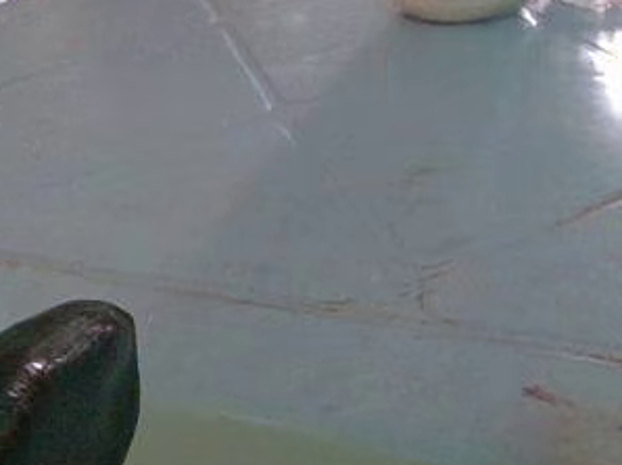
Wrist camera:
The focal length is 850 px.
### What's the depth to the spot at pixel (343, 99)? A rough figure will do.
286mm

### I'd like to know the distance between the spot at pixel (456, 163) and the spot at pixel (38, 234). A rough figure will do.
115mm

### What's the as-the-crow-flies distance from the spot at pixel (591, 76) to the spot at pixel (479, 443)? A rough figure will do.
167mm

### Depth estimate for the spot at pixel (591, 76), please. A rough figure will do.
273mm

